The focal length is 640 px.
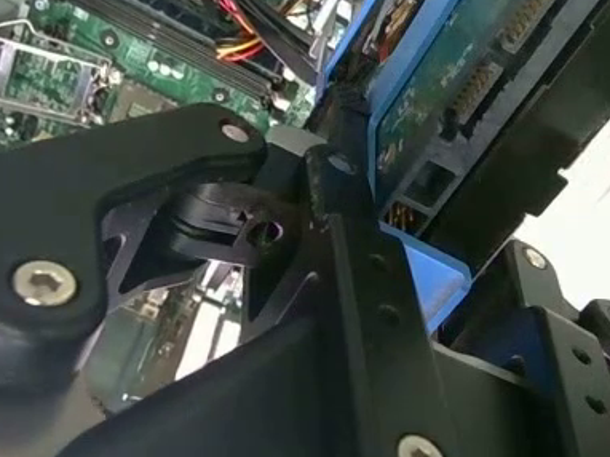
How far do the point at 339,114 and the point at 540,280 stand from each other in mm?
59

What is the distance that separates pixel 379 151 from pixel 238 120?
0.116 ft

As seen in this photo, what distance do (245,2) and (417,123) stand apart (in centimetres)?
21.9

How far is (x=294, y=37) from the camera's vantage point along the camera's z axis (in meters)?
0.318

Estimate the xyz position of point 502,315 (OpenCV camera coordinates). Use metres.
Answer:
(0.034, 0.015, 0.108)

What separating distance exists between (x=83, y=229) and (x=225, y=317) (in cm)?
44.6

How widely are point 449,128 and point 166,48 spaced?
0.313 m

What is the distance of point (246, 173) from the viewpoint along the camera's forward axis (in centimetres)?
10.7

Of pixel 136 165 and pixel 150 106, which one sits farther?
pixel 150 106

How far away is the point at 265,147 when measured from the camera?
0.364ft

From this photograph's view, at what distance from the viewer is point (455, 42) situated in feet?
0.390

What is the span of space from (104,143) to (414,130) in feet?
0.191

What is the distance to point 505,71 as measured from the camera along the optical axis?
0.105 metres

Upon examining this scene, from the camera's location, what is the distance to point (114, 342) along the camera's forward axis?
1.522 feet

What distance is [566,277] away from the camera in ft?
1.601

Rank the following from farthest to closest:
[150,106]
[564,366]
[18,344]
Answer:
[150,106] > [564,366] > [18,344]

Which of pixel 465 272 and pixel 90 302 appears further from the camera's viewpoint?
pixel 465 272

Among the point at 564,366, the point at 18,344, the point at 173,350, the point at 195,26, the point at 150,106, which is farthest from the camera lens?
the point at 173,350

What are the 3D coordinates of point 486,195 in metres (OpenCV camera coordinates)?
(0.034, -0.006, 0.116)

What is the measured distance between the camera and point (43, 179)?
0.080 metres

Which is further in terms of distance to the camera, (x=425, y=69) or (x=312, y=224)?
(x=425, y=69)

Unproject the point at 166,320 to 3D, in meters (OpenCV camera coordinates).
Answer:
(-0.101, 0.067, 0.484)

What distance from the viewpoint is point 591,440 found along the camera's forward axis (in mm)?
75
